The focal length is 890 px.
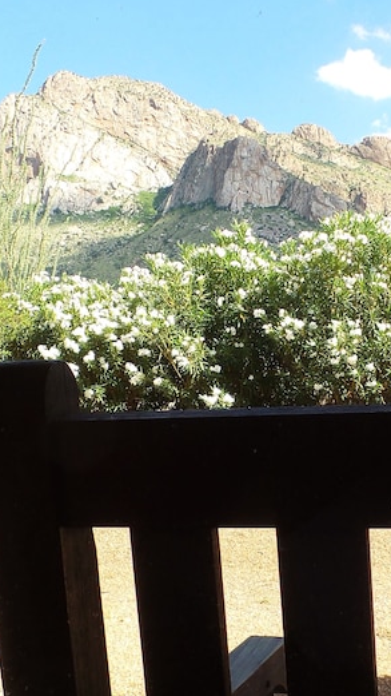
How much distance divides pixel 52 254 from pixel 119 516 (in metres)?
15.1

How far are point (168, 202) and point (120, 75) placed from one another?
77.7 feet

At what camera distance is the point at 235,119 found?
218ft

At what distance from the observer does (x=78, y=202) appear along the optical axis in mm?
53938

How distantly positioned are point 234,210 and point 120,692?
143 feet

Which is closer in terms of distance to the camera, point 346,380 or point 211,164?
point 346,380

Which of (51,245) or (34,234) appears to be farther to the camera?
(51,245)

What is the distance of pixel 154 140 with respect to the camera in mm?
67802

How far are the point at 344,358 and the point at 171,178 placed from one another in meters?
59.2

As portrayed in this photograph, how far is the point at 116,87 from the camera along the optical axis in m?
71.2

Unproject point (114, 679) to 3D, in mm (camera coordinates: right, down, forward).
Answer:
(-355, 1438, 3815)

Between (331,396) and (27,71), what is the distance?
8.70 metres

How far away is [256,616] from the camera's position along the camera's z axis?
4.52m

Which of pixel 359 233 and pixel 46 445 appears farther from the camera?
pixel 359 233

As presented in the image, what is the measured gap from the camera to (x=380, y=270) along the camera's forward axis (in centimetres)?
816

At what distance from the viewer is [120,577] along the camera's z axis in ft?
18.0

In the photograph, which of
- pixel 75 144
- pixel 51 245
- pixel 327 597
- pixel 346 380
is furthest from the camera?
pixel 75 144

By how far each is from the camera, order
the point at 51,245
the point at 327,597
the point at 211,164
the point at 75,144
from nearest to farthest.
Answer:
the point at 327,597 → the point at 51,245 → the point at 211,164 → the point at 75,144

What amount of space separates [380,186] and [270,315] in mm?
40760

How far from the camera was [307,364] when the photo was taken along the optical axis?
8.02m

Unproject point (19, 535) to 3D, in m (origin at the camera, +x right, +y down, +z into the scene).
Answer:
(-0.16, 0.17, 0.79)

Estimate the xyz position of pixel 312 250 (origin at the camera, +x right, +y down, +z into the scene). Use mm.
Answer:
(1061, -875, 8050)

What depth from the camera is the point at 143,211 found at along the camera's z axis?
168ft
